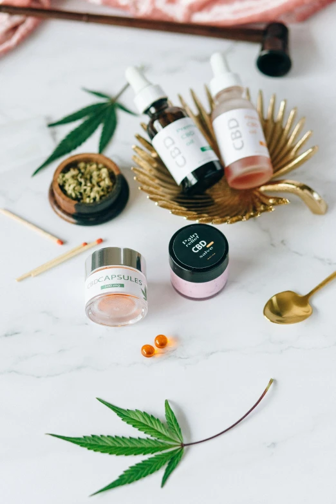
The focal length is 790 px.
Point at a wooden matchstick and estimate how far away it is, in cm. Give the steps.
Location: (59, 259)
Edge pixels: (16, 280), (102, 239)
Size in pixels = sqrt((102 - 16)^2 + (280 - 239)^2) = 95 px
Real size ≈ 6.8 cm
Distance = focal length * real size / size in pixels = 790 * 6.8 / 95 = 56.5 cm
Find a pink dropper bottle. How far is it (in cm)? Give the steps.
Location: (238, 130)
Edge pixels: (216, 53), (253, 186)
Size in pixels = sqrt((253 - 216)^2 + (186 - 53)^2) = 138 px
Real size ≈ 9.7 cm
Distance = focal length * real size / size in pixels = 790 * 9.7 / 138 = 55.5 cm
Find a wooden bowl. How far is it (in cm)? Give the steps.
Location: (89, 208)
Edge pixels: (49, 201), (128, 187)
Size in pixels = sqrt((128 - 49)^2 + (201 - 187)^2) = 80 px
Real size ≈ 5.8 cm
Distance = focal length * real size / size in pixels = 790 * 5.8 / 80 = 57.3 cm
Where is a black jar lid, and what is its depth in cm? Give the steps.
Location: (198, 253)
Edge pixels: (169, 255), (228, 252)
Size in pixels = sqrt((228 - 169)^2 + (255 - 252)^2) = 59 px
Real size ≈ 3.9 cm
Distance = focal length * real size / size in pixels = 790 * 3.9 / 59 = 52.2 cm
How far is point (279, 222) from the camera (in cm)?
57.8
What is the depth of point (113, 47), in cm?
67.4
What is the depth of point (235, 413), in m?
0.507
